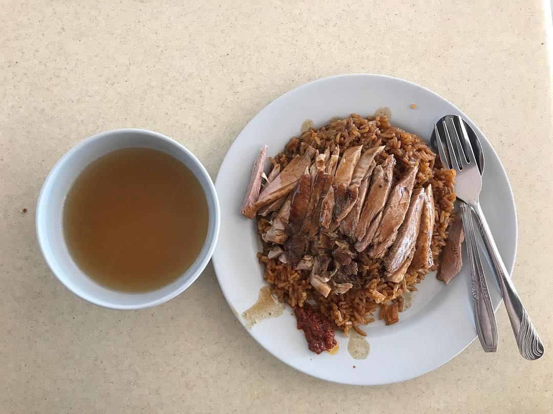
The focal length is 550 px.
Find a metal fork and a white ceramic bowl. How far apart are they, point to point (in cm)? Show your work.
Metal fork: pixel (471, 198), depth ≈ 44.1 cm
White ceramic bowl: pixel (56, 210), depth ≈ 36.9 cm
Difference in the image plane ≈ 30.3 cm
Depth difference = 44.1 - 36.9 = 7.2 cm
Straight-line distance = √(difference in the image plane² + depth difference²) = √(30.3² + 7.2²) = 31.1 cm
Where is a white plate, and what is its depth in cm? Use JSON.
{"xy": [432, 299], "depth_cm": 44.8}
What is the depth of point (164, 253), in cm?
38.1
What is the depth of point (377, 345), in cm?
43.4
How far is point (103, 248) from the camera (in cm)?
37.9
